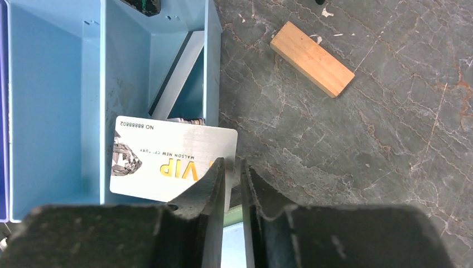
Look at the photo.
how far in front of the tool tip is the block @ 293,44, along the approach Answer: 11.1cm.
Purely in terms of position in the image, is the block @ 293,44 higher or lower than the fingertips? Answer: Higher.
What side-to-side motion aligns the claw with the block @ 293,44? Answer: Right 5.2cm.
